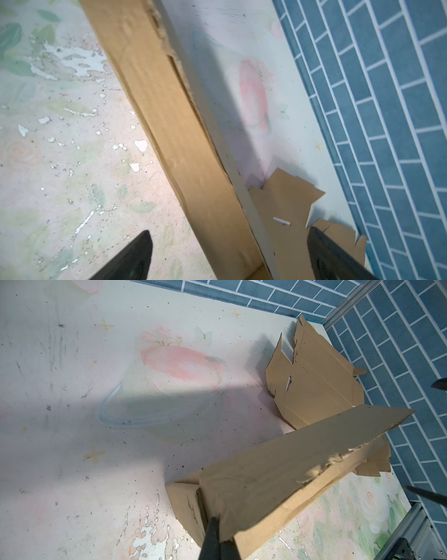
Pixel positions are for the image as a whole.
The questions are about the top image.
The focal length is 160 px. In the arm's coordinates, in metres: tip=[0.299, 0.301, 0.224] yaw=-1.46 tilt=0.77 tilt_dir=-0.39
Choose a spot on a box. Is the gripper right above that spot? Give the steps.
Box: at (169, 121)
Going straight down, the gripper lands at: (202, 218)
Gap right in the picture: about -0.032 m
Gap up in the picture: about 0.076 m
Picture right, in the arm's axes = (cos(yaw), sin(yaw)) = (cos(-1.46), sin(-1.46)) = (0.111, -0.994)
Picture up, in the arm's axes = (-sin(yaw), cos(yaw)) = (0.994, 0.111)
Move = gap right * picture right + gap up * picture up = -0.032 * (0.111, -0.994) + 0.076 * (0.994, 0.111) = (0.072, 0.040) m
New position = tip + move = (0.299, 0.301) + (0.072, 0.040) = (0.371, 0.341) m
Distance to move = sqrt(0.072^2 + 0.040^2) = 0.082 m
Lined up (within 0.02 m)? 0.082 >= 0.02, so no
